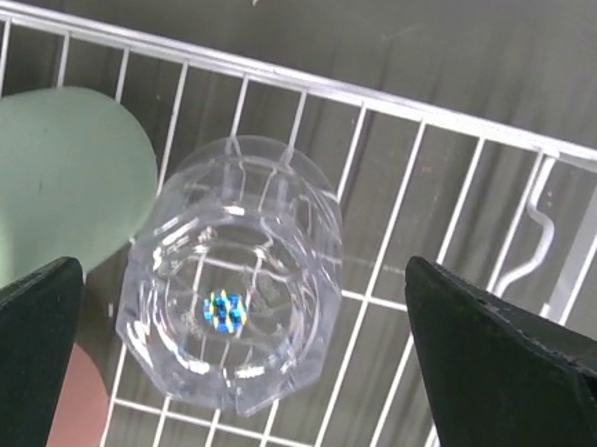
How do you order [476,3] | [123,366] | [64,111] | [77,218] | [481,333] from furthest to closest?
[123,366]
[476,3]
[64,111]
[77,218]
[481,333]

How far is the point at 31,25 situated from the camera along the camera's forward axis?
21.8 cm

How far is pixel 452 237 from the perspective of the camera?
29.3 centimetres

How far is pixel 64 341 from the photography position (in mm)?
131

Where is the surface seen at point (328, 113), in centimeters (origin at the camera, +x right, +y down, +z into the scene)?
(1.5, -5.6, 27.5)

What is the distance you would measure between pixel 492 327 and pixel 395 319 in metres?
0.208

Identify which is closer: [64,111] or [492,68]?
[64,111]

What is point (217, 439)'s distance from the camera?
32.1cm

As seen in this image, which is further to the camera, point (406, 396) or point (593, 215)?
point (406, 396)

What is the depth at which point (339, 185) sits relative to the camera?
0.284 meters

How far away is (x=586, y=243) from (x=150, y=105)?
0.766 ft

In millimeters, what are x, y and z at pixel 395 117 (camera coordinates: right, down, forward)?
(49, -54, 276)

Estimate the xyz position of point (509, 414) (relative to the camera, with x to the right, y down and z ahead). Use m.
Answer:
(0.035, 0.032, 0.095)

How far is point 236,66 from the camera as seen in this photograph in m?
0.228

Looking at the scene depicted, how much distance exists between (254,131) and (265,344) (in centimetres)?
14.0

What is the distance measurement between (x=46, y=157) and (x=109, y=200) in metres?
0.035

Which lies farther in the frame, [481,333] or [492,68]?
[492,68]

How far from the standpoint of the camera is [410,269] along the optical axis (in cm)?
15.4

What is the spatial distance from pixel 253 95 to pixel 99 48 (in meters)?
0.082

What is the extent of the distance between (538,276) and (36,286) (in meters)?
0.262

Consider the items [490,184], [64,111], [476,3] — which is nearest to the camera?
[64,111]

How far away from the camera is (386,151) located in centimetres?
28.0

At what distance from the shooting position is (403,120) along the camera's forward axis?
0.277 meters
